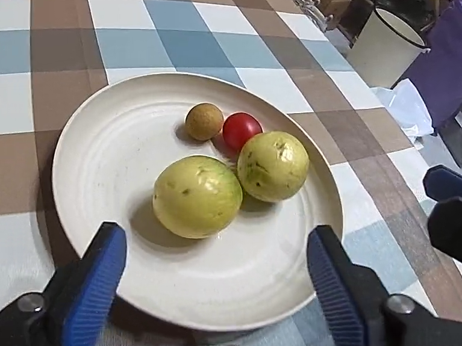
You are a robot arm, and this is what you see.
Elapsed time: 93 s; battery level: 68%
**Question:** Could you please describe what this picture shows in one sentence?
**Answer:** A gripper is positioned over a pale round plate holding two yellow-green fruits, a small brown round item and a small red one, on a checked tablecloth.

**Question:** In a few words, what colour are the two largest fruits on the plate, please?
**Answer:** Yellowish green

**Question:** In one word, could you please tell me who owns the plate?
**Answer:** Unknown

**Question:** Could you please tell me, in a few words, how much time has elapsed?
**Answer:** 93 s

**Question:** What distance separates the small brown longan at (204, 121) from the cream plate at (106, 179) in inches?
**Answer:** 3.5

